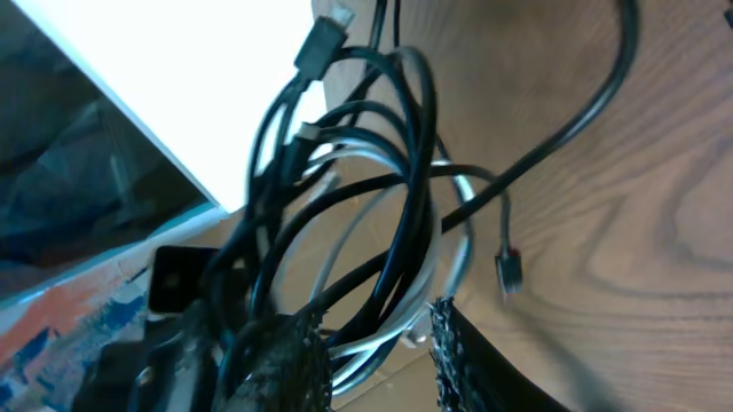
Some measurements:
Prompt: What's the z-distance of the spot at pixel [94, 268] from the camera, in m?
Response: about 0.998m

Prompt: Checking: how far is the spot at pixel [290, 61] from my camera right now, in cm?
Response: about 72.7cm

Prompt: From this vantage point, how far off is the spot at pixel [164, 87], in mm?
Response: about 637mm

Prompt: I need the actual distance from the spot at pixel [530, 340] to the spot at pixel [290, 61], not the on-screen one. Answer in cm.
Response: about 63.4cm

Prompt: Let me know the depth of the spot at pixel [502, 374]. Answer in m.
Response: about 0.062m

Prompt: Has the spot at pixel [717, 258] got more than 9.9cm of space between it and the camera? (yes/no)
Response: yes

